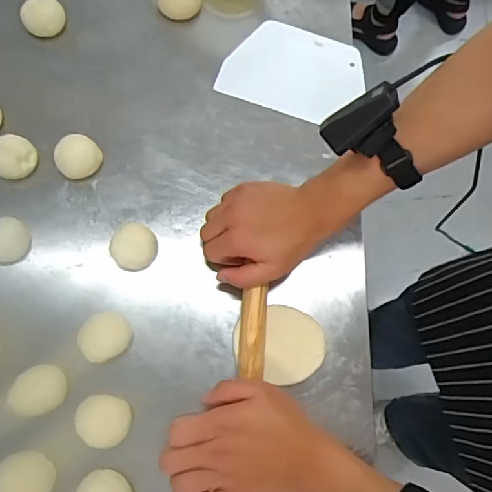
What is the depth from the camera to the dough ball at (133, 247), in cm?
51.5
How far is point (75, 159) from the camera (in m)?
0.528
